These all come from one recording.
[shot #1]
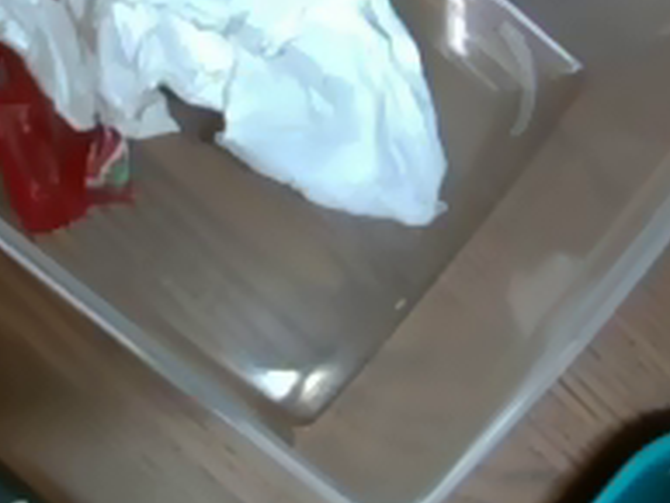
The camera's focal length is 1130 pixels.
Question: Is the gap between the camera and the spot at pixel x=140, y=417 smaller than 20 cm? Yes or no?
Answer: No.

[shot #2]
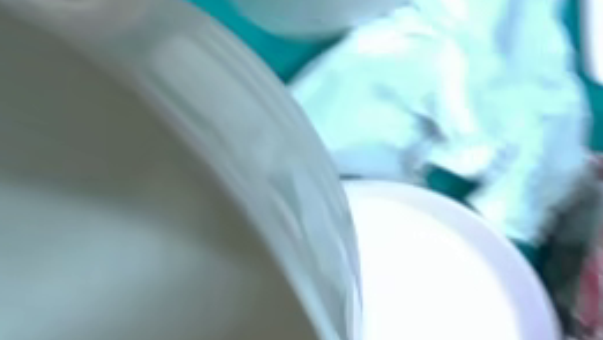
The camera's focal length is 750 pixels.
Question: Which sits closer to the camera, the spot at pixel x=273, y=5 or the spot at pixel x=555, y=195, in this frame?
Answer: spot at pixel x=273, y=5

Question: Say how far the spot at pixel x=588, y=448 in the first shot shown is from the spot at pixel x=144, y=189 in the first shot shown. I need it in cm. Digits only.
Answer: 17.7

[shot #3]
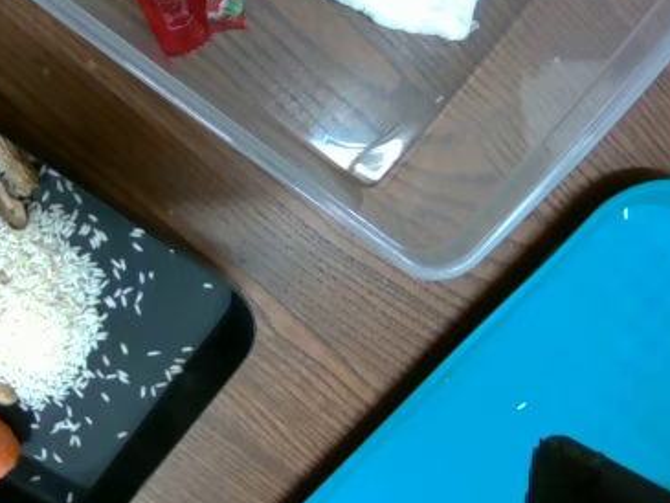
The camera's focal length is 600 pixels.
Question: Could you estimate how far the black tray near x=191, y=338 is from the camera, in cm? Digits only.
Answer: 30.3

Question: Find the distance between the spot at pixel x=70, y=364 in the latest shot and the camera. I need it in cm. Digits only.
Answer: 29.3

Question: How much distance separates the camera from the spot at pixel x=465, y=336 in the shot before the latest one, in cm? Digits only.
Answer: 31.1

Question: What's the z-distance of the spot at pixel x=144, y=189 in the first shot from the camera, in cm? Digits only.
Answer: 37.8

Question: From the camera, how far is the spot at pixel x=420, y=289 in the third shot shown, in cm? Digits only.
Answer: 32.1

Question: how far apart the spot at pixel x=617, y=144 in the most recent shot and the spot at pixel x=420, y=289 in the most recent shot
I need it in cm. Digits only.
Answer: 12.0

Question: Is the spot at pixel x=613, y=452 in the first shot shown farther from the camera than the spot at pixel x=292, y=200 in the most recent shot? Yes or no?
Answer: Yes.

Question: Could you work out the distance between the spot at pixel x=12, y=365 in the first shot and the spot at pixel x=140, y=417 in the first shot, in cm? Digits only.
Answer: 4.7

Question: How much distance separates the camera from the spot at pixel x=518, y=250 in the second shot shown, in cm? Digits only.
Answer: 30.7

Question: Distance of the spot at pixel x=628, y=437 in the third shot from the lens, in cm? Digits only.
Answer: 36.8

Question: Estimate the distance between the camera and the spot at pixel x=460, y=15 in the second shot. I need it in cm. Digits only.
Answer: 28.1

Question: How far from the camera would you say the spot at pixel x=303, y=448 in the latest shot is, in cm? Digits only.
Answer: 33.7

